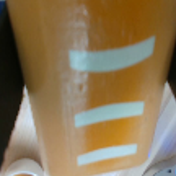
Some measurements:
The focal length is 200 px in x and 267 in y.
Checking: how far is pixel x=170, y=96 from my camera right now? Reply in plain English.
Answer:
The distance from the camera to pixel x=170, y=96 is 46.8 centimeters.
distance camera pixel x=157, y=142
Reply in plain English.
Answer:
Pixel x=157, y=142 appears at a camera distance of 51.5 centimeters.
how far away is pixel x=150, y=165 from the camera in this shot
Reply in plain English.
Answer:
From the lens, pixel x=150, y=165 is about 53.7 centimeters away.
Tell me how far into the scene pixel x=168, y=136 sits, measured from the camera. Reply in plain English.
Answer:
The camera is separated from pixel x=168, y=136 by 51.2 centimeters.
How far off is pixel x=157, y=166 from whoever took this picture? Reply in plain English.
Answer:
Relative to the camera, pixel x=157, y=166 sits at a depth of 53.1 centimeters.
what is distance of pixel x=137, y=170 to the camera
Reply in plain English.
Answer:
The distance between the camera and pixel x=137, y=170 comes out to 53.9 centimeters.
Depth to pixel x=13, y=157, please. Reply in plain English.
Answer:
The distance between the lens and pixel x=13, y=157 is 47.1 centimeters.
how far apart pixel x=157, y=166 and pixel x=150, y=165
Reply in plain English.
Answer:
Between pixel x=157, y=166 and pixel x=150, y=165, the distance is 1.6 centimeters.
